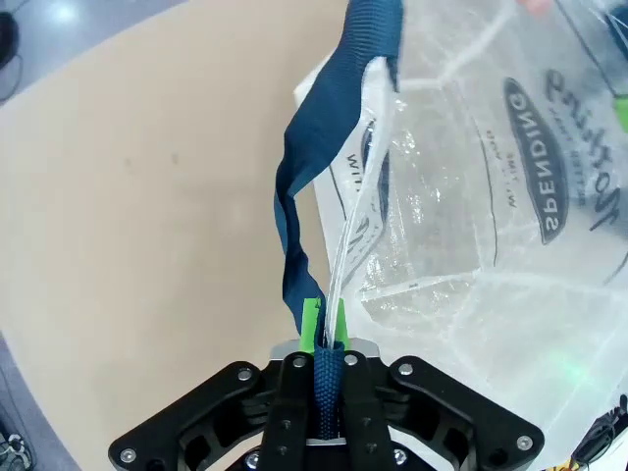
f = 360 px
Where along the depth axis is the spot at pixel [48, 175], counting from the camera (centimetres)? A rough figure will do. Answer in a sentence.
That's 36 centimeters.
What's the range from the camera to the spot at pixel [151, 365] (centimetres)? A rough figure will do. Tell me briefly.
Roughly 39 centimeters.
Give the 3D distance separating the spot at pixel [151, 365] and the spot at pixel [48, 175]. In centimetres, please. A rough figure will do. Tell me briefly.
About 28 centimeters apart.
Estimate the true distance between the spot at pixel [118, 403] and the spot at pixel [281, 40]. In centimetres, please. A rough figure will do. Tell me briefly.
roughly 51 centimeters
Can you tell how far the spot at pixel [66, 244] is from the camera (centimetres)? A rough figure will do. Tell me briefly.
Looks like 37 centimeters.
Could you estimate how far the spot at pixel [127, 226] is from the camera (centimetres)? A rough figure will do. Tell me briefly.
Depth: 37 centimeters.
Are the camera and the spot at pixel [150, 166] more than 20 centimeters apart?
Yes
